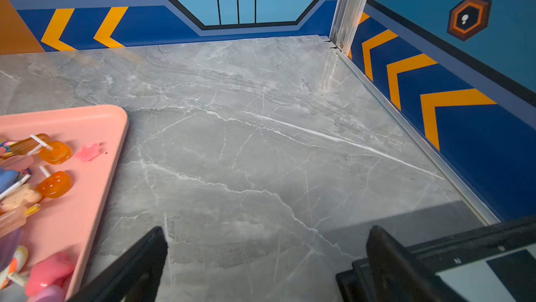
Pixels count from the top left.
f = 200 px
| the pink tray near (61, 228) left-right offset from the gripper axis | 6.6 inches left |
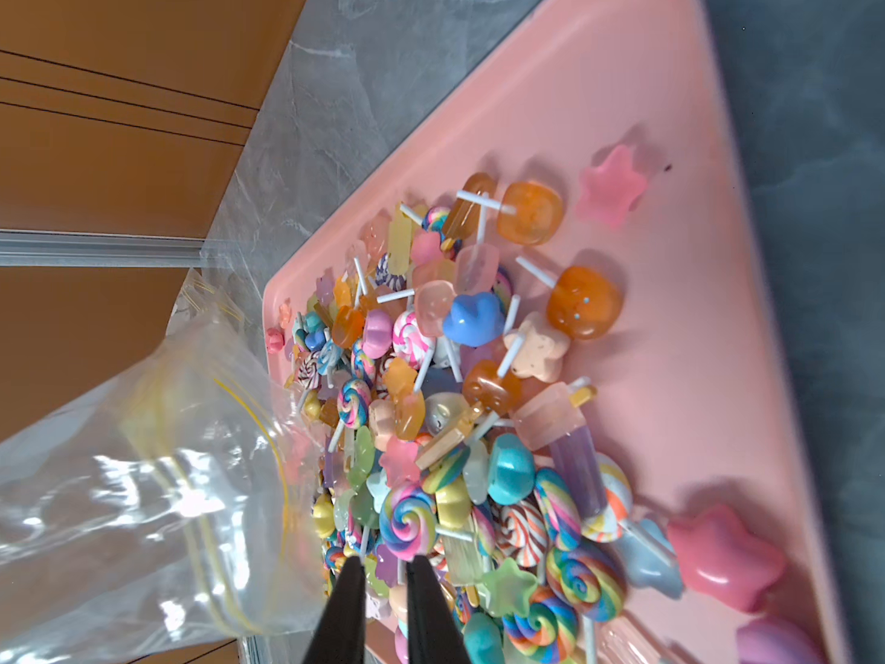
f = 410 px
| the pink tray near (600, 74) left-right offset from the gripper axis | 2.7 inches right |
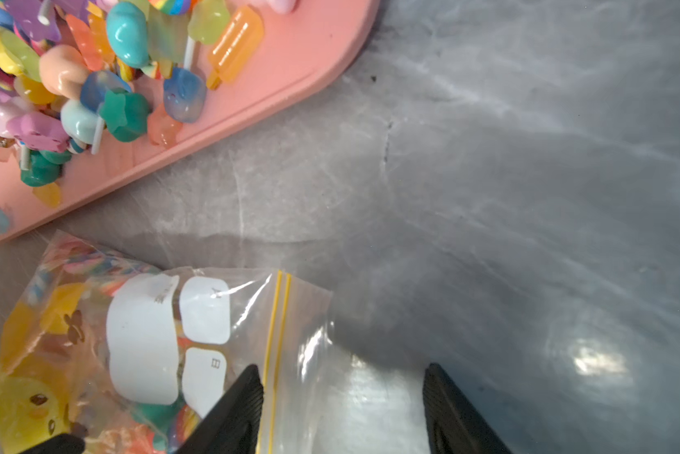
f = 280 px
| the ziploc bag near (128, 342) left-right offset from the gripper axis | 3.5 inches left |
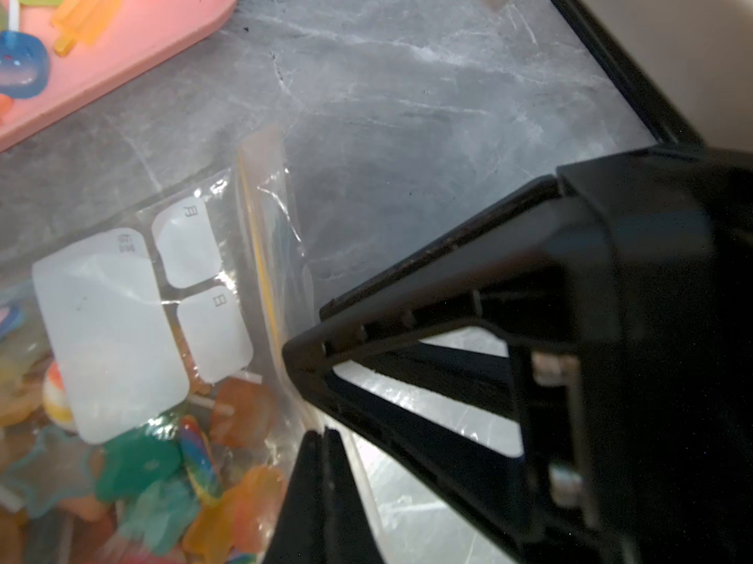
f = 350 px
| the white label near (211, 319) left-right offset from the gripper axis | 1.4 inches left |
